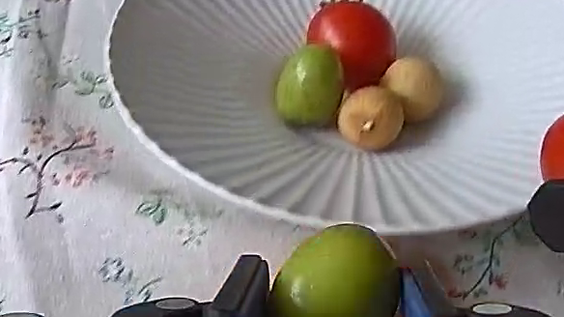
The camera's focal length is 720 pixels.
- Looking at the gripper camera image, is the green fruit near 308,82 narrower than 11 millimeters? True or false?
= False.
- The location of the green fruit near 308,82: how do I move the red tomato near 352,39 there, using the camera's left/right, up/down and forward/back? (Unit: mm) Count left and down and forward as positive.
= +18, +19, -20
